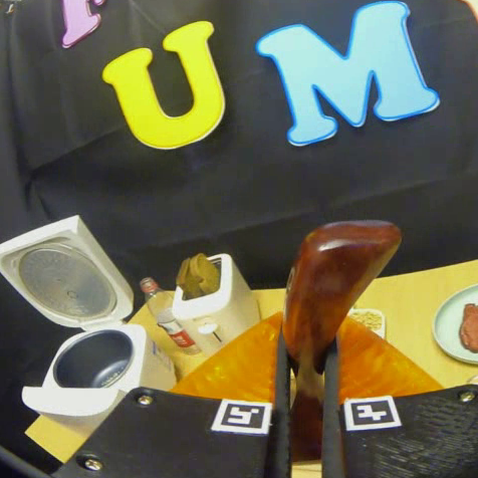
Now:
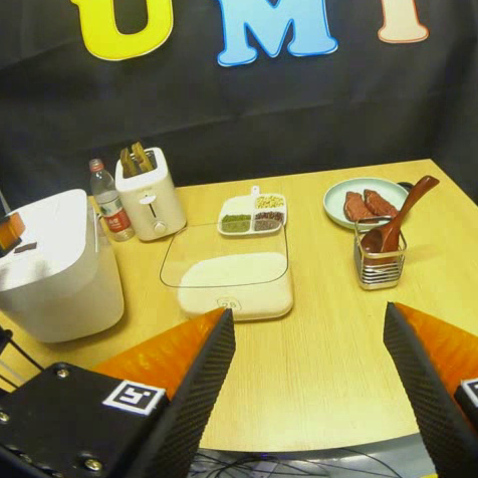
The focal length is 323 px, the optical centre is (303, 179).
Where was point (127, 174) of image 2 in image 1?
[186, 295]
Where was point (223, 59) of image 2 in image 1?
[295, 137]
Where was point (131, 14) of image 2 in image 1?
[173, 91]
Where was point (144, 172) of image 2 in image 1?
[204, 294]
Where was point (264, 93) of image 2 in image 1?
[355, 175]
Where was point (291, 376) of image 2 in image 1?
out of view
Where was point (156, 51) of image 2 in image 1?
[213, 134]
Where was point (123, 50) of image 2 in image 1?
[175, 136]
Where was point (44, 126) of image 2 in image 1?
[109, 218]
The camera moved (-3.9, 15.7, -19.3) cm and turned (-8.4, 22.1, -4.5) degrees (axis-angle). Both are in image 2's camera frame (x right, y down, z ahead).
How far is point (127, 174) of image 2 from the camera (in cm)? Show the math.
In image 1: (186, 295)
Lens distortion: too large to triangulate
Depth by eye ≈ 63.3 cm
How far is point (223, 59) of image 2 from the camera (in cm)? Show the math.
In image 1: (295, 137)
Lens distortion: too large to triangulate
Depth by eye ≈ 81.4 cm
